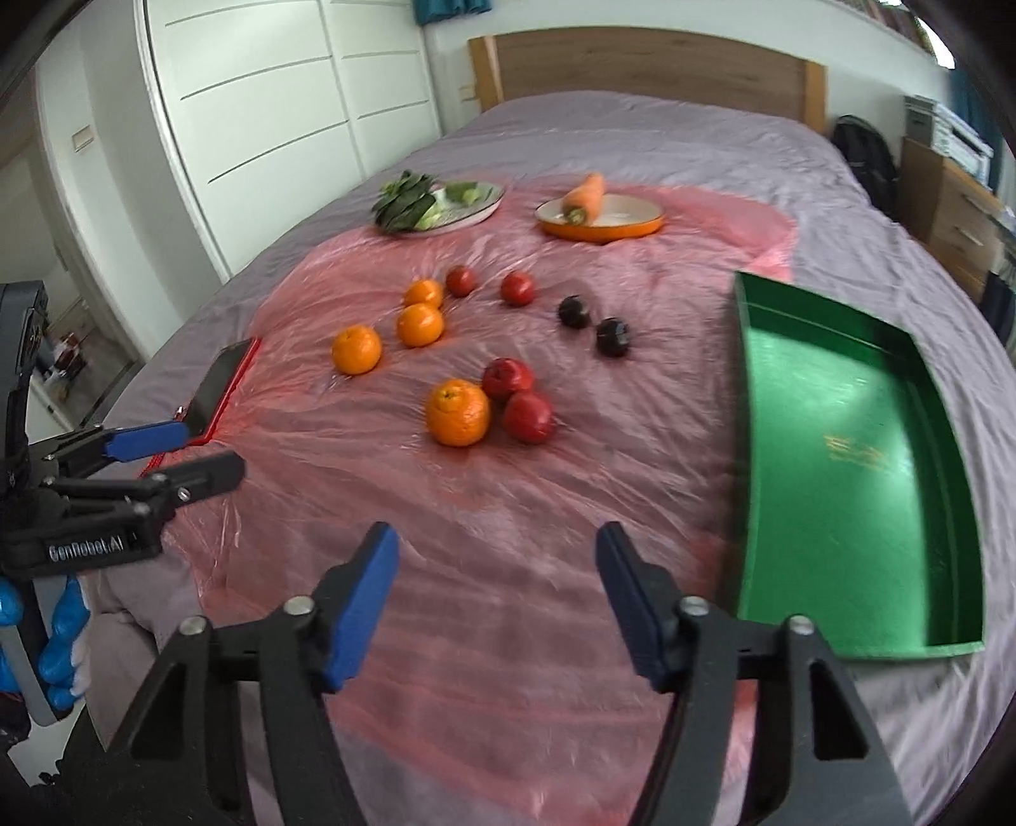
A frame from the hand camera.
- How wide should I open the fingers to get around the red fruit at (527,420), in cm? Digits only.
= 3.2
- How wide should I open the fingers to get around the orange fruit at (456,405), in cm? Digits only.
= 4.2
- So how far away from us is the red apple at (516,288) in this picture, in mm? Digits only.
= 335
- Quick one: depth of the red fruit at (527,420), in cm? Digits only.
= 23.8
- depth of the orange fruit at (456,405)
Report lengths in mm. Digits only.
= 246
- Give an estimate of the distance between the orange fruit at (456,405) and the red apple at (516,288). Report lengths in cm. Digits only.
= 14.8
